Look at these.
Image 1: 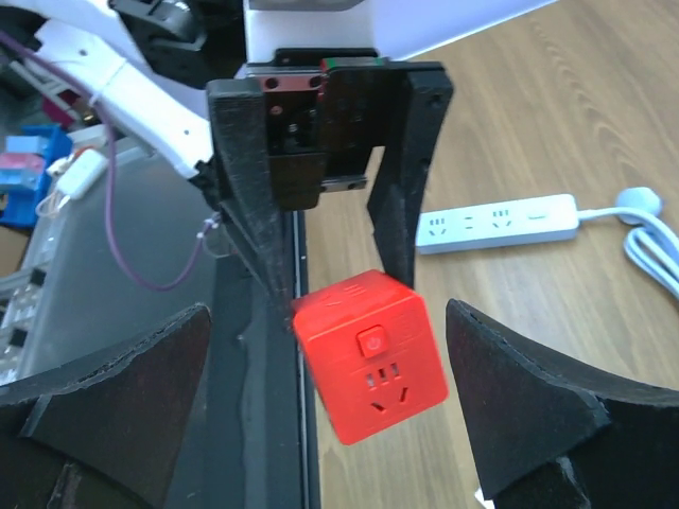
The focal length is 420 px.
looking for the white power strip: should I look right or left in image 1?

right

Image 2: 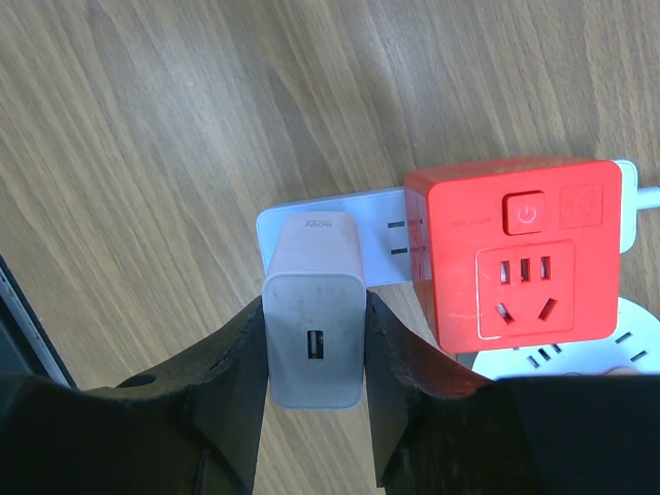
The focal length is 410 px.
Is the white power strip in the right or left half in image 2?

right

